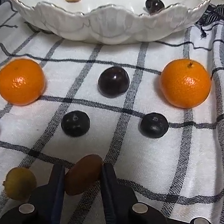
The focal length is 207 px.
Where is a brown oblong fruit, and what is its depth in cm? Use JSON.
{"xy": [83, 174], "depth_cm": 11.7}
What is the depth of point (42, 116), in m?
0.177
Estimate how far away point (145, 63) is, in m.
0.210
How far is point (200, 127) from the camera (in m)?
0.150
